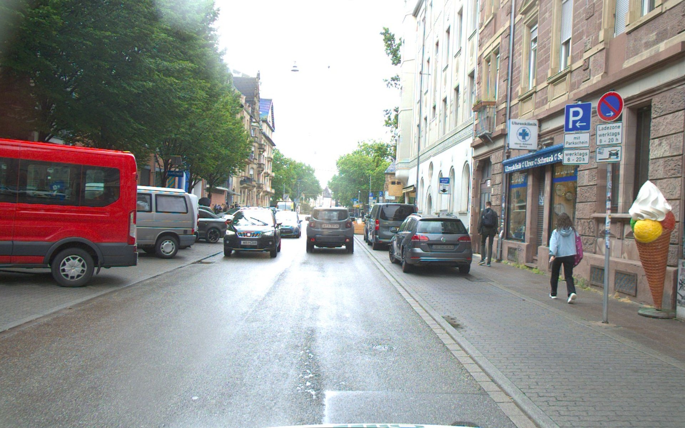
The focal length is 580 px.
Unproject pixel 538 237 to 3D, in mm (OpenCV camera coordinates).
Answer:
(5562, 757, 16808)

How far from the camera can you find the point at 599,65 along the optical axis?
41.4 feet

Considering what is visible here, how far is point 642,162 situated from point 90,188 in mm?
10431

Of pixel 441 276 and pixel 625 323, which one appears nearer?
pixel 625 323

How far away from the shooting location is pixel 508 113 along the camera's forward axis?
1924 cm

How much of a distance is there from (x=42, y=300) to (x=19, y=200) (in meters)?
1.94

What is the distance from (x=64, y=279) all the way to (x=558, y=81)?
12562 millimetres

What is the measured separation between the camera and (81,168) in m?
10.5

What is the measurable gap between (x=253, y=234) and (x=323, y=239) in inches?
116

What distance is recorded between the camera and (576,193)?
49.1ft

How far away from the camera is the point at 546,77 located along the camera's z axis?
16132 millimetres

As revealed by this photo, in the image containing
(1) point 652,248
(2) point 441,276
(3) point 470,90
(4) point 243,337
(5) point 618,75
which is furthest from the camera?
(3) point 470,90

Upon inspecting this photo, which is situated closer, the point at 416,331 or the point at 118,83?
the point at 416,331

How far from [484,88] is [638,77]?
38.0ft

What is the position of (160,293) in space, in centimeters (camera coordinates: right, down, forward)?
(-335, 141, 1029)

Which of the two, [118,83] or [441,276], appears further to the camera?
[118,83]

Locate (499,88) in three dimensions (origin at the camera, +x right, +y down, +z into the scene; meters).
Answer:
(5.30, -4.06, 20.19)

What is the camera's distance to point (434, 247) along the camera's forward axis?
1420cm

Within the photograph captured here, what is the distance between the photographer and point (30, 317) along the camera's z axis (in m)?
7.78

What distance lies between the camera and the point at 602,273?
11959 mm

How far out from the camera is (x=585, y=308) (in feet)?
31.0

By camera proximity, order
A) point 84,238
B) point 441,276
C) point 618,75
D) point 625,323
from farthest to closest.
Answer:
1. point 441,276
2. point 618,75
3. point 84,238
4. point 625,323

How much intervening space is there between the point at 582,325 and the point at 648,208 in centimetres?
220
